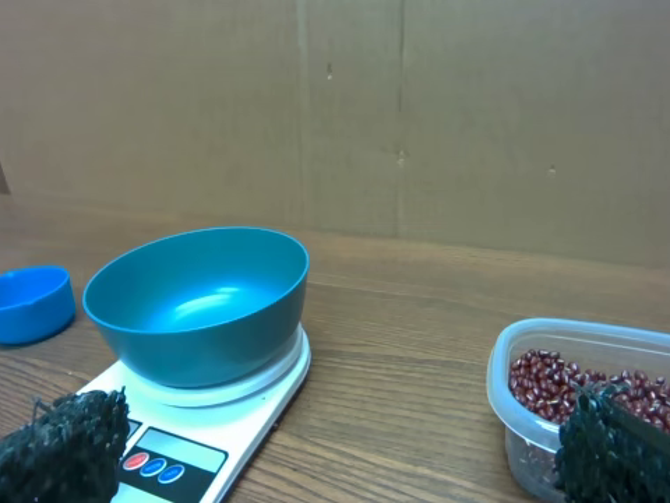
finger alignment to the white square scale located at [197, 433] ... Left: 4.1 in / down: 6.7 in.
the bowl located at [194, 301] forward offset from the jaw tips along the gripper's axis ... 11.4 in.
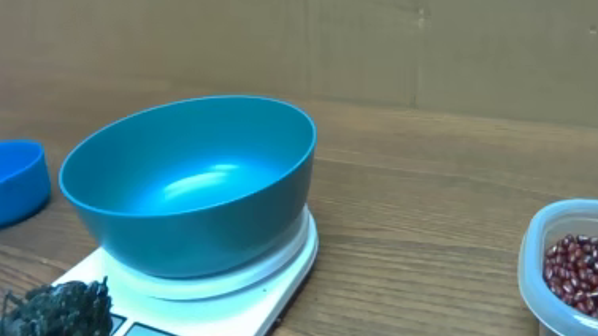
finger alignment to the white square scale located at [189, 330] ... Left: 4.1 in / down: 6.7 in.
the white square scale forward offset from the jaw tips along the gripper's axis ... 6.1 in.
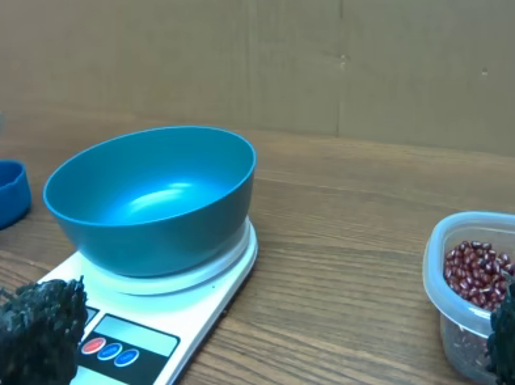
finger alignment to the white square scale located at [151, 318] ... Left: 4.2 in / down: 6.7 in.
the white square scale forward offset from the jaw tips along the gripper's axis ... 6.1 in.
